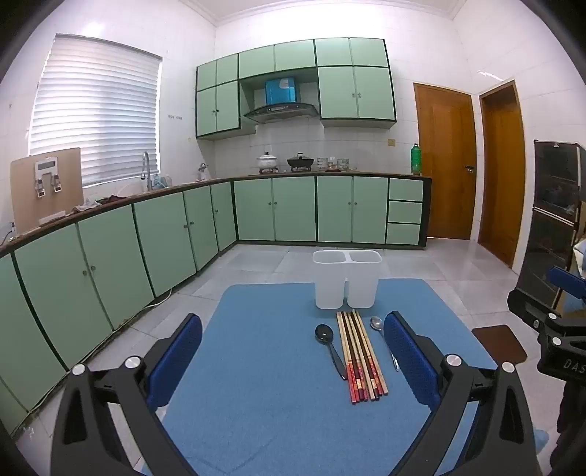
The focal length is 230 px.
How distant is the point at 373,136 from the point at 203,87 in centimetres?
217.0

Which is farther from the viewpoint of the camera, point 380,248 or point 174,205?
point 380,248

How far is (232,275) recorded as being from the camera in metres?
1.826

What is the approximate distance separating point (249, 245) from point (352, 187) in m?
1.292

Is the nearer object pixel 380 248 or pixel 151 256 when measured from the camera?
pixel 151 256

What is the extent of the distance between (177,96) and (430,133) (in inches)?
118.50

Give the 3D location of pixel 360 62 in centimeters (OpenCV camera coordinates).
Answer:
(70.0, -192.4, 164.5)

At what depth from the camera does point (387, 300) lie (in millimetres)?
516

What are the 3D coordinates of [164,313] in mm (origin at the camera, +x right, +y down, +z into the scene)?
(-860, 434, 1287)

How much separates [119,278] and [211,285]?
2.473 feet

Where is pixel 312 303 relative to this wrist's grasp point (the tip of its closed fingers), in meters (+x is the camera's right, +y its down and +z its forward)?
(0.050, 0.098, 0.402)

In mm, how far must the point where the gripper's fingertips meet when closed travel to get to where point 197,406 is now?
285

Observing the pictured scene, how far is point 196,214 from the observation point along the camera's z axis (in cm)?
176.0

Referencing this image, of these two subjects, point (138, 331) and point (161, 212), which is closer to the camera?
point (138, 331)

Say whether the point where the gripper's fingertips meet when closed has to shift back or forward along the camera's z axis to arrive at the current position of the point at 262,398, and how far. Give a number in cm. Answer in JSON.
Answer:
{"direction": "forward", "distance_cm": 15.5}

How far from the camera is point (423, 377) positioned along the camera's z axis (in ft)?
0.209

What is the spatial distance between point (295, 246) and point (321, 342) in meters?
2.001

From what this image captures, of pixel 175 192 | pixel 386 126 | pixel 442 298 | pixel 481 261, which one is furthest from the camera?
pixel 386 126

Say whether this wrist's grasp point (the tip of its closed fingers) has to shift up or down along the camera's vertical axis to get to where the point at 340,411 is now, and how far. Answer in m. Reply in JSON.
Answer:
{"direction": "down", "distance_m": 0.200}

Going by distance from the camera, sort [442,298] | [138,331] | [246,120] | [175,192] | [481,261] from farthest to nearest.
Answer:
1. [246,120]
2. [481,261]
3. [175,192]
4. [442,298]
5. [138,331]

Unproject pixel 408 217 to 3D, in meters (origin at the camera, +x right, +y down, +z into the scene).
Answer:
(1.169, -0.318, 2.037)

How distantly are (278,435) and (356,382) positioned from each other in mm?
147

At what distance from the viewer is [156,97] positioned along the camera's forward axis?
159.6cm

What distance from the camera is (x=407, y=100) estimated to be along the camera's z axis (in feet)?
6.594

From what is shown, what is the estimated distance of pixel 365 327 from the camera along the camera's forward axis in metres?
0.433

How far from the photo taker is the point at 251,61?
1.870 meters

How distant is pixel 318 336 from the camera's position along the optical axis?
15.91 inches
